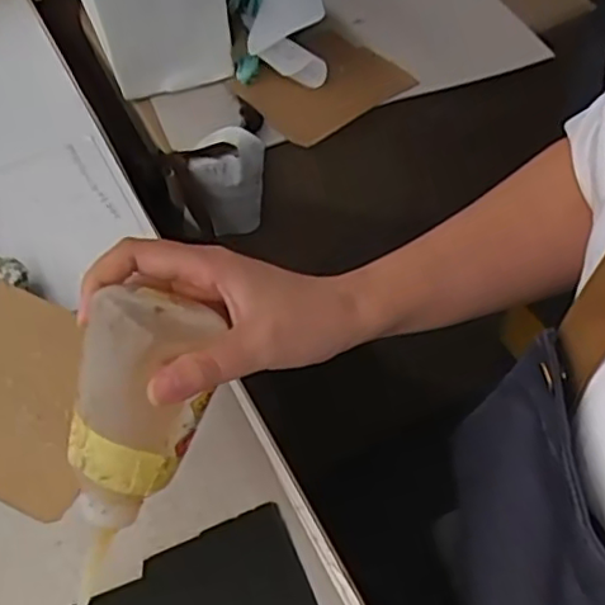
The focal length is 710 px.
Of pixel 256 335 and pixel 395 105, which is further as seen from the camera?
pixel 395 105

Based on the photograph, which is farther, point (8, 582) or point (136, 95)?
point (136, 95)

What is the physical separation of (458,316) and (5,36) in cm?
53.7

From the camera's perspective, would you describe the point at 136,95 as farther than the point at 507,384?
Yes

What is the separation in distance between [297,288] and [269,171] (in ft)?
0.973

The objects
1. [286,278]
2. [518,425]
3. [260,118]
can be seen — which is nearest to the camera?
[518,425]

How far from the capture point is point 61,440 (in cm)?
43.2

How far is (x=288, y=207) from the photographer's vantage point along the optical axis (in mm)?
679

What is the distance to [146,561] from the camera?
38.2cm

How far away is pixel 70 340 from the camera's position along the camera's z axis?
1.549 feet

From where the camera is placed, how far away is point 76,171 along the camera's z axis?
57.9cm

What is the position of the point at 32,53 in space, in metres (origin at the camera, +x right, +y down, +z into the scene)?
(-0.264, -0.241, 0.701)

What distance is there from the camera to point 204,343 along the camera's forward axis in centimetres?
32.9

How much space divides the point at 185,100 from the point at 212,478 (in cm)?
40.4

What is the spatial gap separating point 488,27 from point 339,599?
22.87 inches

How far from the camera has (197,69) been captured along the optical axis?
66.4 cm

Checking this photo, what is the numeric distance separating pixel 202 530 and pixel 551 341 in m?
0.216

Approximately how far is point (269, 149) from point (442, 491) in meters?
0.328

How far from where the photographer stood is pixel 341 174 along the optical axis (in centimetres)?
67.5

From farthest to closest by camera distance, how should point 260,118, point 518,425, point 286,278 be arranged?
point 260,118 → point 286,278 → point 518,425

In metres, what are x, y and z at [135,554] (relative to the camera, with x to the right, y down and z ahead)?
(-0.093, 0.140, 0.383)

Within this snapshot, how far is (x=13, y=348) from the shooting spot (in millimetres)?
466

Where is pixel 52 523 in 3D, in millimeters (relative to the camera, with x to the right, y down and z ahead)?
(-145, 128, 400)
